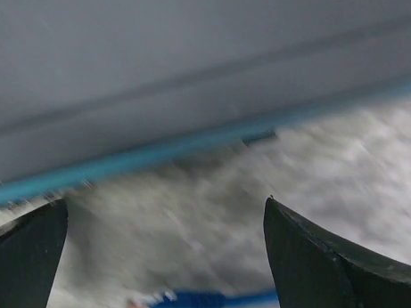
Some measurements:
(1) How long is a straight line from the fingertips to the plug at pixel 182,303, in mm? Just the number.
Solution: 49
